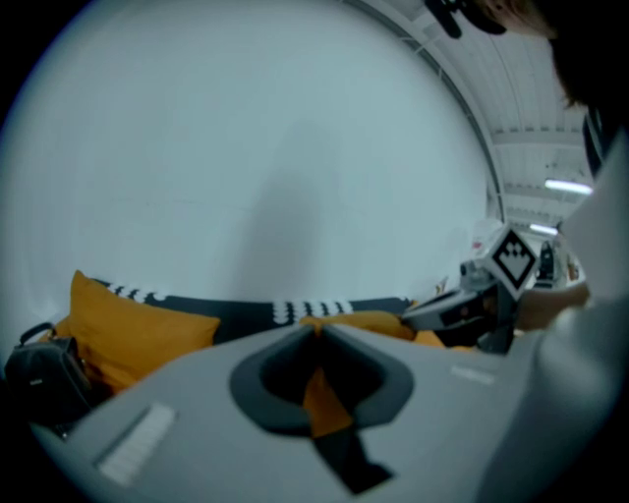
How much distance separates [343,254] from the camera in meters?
0.55

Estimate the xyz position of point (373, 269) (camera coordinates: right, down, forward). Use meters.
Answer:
(0.257, 0.076, 0.630)

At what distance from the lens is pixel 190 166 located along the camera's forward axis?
303 mm

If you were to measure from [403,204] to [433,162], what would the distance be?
44.6 cm

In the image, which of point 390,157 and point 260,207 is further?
point 390,157

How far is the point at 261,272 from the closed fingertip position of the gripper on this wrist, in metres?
0.38

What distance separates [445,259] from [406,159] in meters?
0.84

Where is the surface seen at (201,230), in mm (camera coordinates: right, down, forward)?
(-321, -63, 356)

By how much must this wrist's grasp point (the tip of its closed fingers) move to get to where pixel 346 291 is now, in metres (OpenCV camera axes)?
(0.118, 0.107, 0.485)

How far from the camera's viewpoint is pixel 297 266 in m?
0.49

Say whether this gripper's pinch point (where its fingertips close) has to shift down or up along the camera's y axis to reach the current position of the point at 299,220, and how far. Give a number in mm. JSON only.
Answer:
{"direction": "up", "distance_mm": 155}

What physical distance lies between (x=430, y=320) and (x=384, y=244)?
1.736ft

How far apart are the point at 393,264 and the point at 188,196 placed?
84.6cm

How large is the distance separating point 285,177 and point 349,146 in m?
0.27

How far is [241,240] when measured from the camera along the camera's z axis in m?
0.41

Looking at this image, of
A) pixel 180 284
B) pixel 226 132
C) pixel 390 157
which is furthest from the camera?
pixel 390 157

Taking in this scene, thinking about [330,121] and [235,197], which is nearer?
[235,197]

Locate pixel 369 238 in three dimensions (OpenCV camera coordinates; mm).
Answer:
(216, -59, 582)

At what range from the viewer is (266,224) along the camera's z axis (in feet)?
1.40

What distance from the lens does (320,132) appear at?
16.47 inches

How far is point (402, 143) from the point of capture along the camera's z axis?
55.8cm

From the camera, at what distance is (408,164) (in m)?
0.59

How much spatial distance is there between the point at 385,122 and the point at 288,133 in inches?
18.51

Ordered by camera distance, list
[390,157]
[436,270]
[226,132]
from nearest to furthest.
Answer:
[226,132]
[390,157]
[436,270]

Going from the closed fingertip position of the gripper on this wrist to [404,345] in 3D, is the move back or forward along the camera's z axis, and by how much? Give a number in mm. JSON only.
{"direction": "back", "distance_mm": 44}

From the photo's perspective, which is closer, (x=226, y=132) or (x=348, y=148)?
(x=226, y=132)

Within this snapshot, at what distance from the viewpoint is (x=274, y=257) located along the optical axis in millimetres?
455
